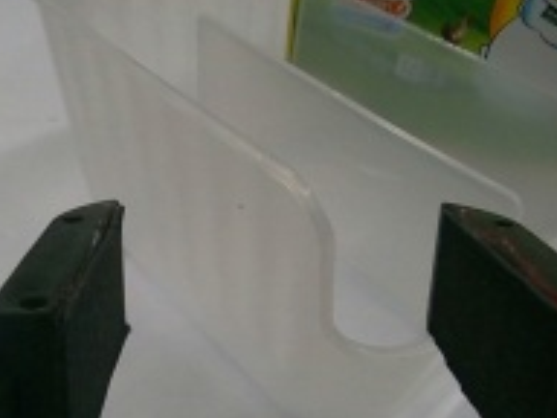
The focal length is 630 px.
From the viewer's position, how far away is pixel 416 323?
0.205 meters

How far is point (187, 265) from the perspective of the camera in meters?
0.177

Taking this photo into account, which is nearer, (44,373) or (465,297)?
(44,373)

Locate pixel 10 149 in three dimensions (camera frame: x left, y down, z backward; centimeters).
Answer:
(11.1, -2.5, -25.1)

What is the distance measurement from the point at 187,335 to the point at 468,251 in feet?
0.398

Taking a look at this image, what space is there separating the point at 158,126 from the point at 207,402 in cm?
8.1

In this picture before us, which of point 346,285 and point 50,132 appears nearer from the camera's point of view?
point 346,285

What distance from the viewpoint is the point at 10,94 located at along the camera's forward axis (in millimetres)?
280

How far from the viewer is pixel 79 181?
242 mm

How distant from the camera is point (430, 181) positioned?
18.4 cm

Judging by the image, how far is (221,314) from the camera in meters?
0.175

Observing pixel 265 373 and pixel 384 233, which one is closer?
pixel 265 373

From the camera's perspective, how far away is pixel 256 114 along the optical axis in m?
0.218

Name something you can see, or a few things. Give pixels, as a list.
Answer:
- clear divider (416,143)

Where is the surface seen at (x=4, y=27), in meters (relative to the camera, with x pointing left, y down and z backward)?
(0.148, -0.098, -0.327)

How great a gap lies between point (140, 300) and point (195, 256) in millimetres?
42

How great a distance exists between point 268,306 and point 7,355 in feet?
0.289

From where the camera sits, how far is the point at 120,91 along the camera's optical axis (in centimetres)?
15.5
